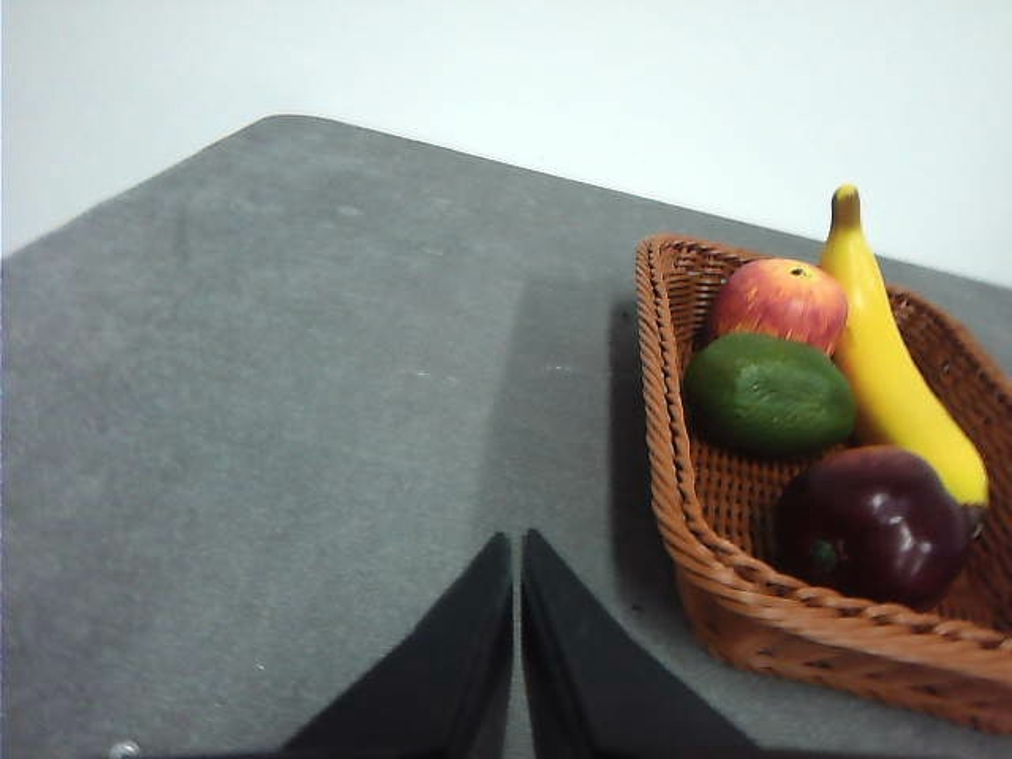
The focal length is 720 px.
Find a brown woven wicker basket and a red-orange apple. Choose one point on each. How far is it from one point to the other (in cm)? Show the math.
Brown woven wicker basket: pixel (791, 633), depth ≈ 21.0 cm
Red-orange apple: pixel (778, 302), depth ≈ 37.1 cm
Gap across the image ≈ 12.6 cm
Depth gap = 37.1 - 21.0 = 16.1 cm
Distance = sqrt(gap across the image^2 + depth gap^2) = sqrt(12.6^2 + 16.1^2) = 20.4 cm
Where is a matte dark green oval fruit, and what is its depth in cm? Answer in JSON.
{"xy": [769, 392], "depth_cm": 32.4}
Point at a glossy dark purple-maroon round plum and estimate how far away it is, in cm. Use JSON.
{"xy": [875, 522], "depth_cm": 25.0}
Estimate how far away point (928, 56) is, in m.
0.63
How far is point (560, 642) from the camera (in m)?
0.09
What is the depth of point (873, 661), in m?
0.23
